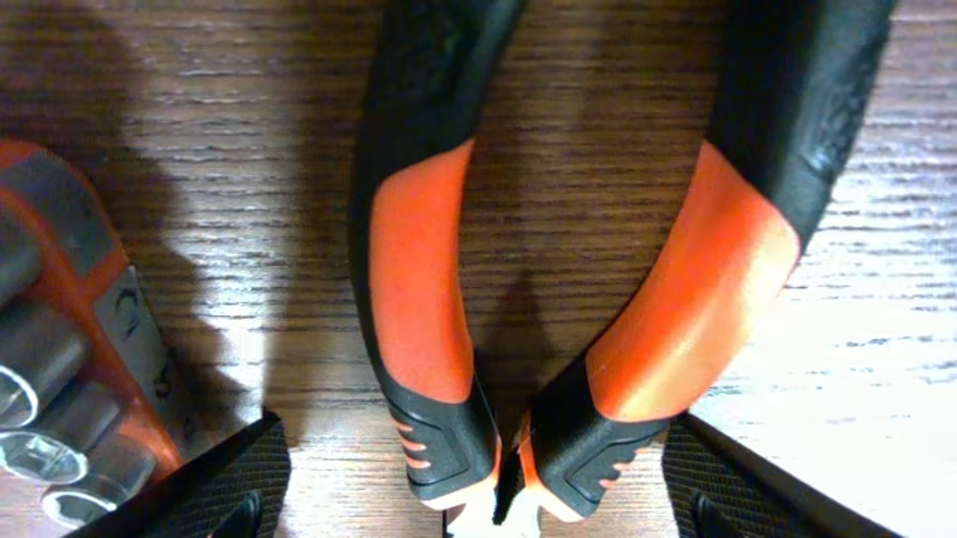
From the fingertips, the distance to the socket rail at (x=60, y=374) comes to 3 inches.
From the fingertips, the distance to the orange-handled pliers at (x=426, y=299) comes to 2 inches.
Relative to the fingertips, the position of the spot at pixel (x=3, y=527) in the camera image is lower.
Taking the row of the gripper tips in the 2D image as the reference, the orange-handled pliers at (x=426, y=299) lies above it.
